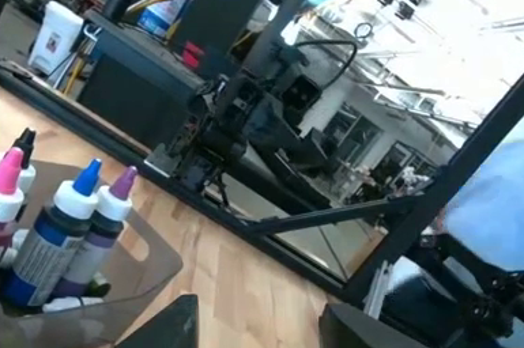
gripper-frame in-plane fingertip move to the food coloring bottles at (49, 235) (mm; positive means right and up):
-112, -31
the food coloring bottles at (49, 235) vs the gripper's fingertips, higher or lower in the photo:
higher
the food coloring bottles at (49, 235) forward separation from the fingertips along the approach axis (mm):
146
